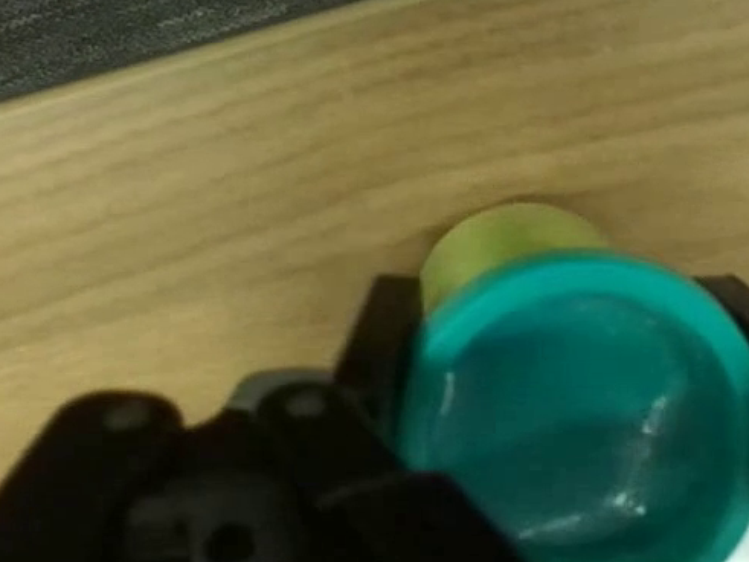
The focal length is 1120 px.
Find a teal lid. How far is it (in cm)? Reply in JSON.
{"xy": [586, 393], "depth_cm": 15.9}
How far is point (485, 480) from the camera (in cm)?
15.9
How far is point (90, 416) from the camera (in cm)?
11.6
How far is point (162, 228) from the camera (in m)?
0.204
